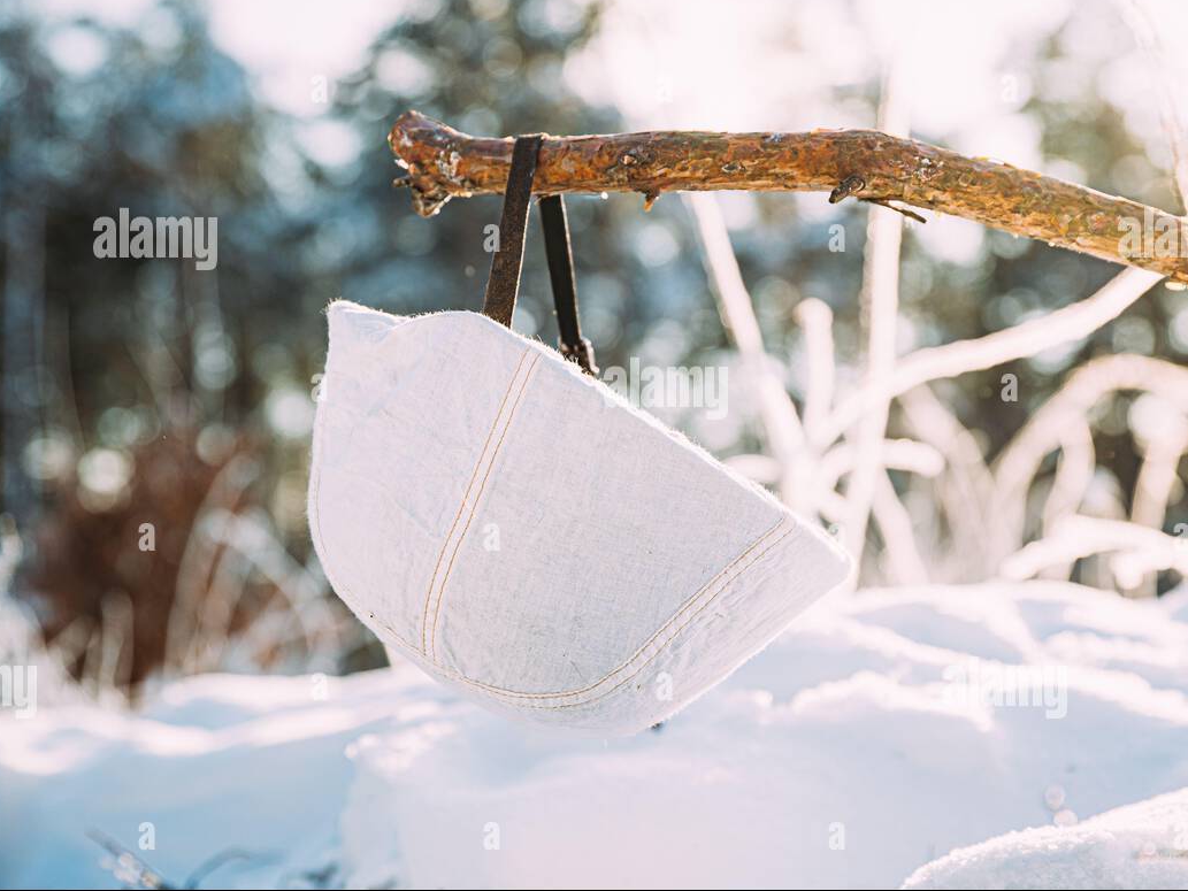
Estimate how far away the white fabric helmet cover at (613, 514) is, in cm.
65.9
